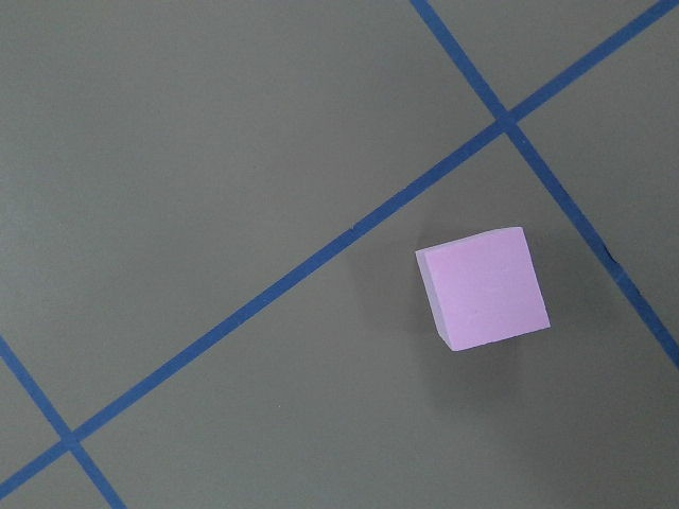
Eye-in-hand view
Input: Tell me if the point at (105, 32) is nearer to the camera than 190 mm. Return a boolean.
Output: false
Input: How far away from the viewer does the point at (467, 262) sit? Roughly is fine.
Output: approximately 295 mm
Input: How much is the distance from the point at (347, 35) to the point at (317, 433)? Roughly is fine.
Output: approximately 291 mm
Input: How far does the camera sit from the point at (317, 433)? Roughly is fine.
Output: approximately 367 mm
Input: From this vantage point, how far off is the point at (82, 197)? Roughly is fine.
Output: approximately 368 mm
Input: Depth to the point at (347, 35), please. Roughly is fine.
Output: approximately 352 mm
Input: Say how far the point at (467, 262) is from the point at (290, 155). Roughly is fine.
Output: approximately 150 mm
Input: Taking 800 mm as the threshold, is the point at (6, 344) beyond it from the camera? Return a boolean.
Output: false
